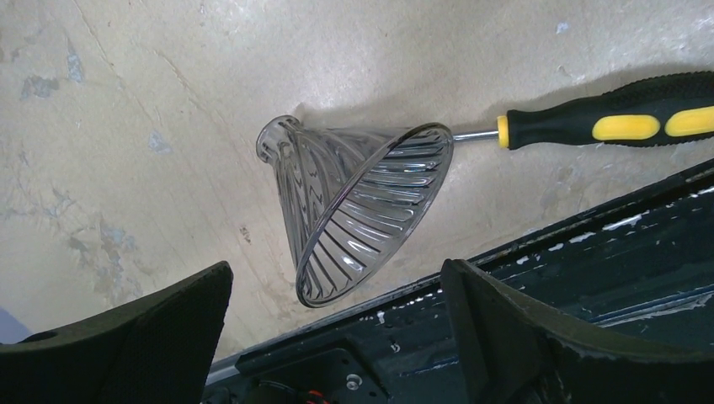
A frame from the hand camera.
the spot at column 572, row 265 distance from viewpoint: 22 cm
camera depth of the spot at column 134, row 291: 33 cm
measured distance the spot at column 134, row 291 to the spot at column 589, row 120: 38 cm
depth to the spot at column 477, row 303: 11 cm
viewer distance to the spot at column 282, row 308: 30 cm
